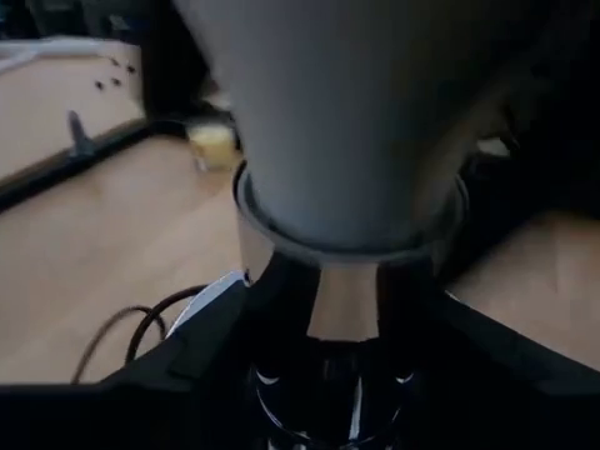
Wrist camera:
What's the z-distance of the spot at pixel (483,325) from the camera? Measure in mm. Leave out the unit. 78
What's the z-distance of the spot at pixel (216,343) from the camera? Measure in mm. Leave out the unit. 69
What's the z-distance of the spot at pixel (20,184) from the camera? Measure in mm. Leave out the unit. 410
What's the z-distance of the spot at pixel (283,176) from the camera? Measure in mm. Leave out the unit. 66
